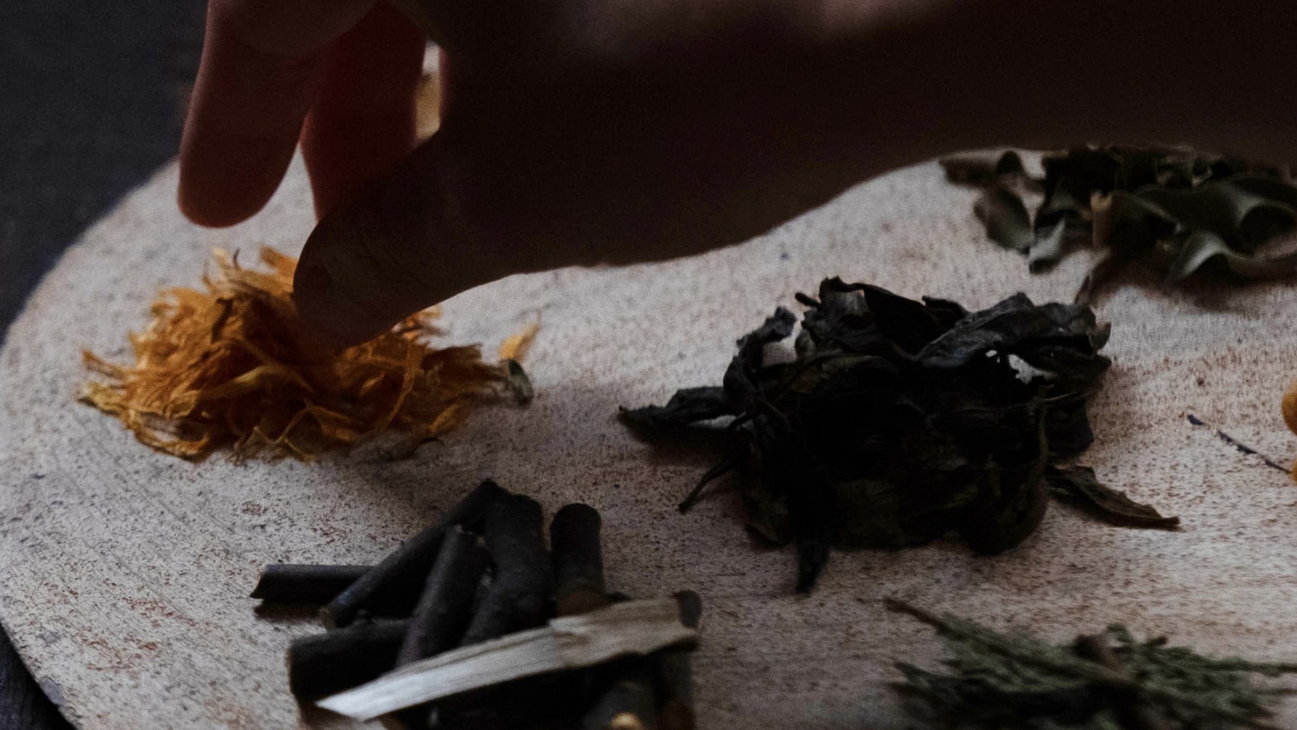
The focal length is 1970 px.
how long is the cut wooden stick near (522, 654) 0.050 m.
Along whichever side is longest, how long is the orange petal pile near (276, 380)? 0.075 m.
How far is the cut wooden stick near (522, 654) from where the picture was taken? 0.264 m.
